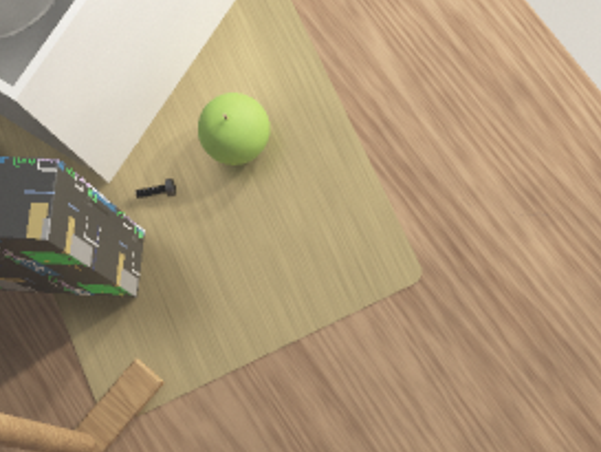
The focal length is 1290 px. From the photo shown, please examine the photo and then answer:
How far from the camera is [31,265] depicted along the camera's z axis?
3.195 ft

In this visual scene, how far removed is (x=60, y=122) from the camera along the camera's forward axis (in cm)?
97.5

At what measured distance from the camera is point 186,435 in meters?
1.053

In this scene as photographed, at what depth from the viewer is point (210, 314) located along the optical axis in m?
1.071

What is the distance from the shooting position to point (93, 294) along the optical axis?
108.5 cm

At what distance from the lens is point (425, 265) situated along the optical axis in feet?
3.458

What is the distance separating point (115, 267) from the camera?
1.022 meters
